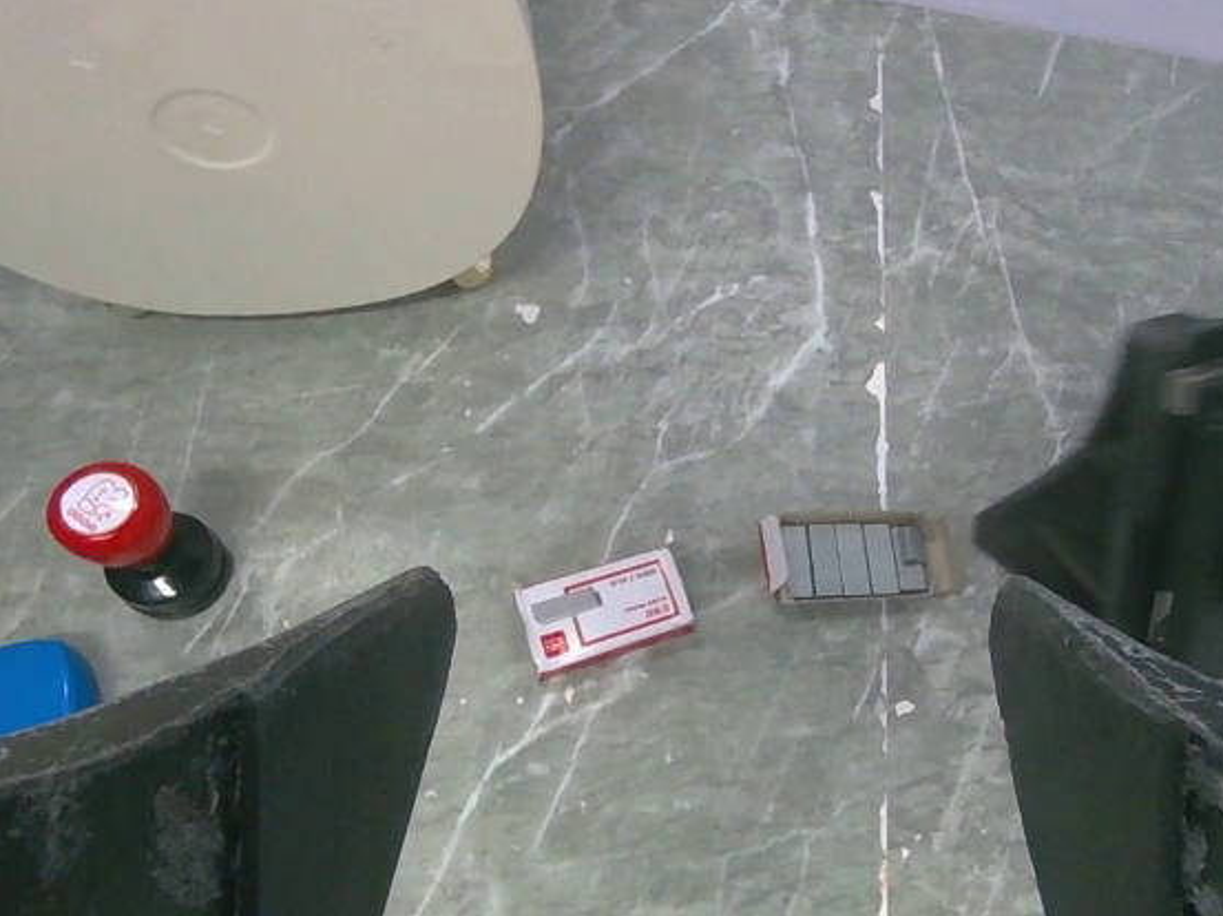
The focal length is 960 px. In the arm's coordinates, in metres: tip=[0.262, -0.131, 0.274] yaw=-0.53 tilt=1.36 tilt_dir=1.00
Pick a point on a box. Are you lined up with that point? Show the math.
Box: pixel (598, 613)
Going straight down, the gripper lands at: (615, 818)
Gap right in the image ~ -0.014 m
Gap up in the image ~ 0.079 m
Image right, in the arm's axes = (cos(yaw), sin(yaw)) = (cos(-0.53), sin(-0.53)) = (0.863, -0.506)
Image up, in the arm's axes = (-sin(yaw), cos(yaw)) = (0.506, 0.863)
Move = gap right * image right + gap up * image up = -0.014 * (0.863, -0.506) + 0.079 * (0.506, 0.863) = (0.028, 0.075) m
Goal = tip + move = (0.262, -0.131) + (0.028, 0.075) = (0.290, -0.056) m
Length of the move = sqrt(0.028**2 + 0.075**2) = 0.080 m
Lined up (within 0.02 m)? 0.080 >= 0.02, so no
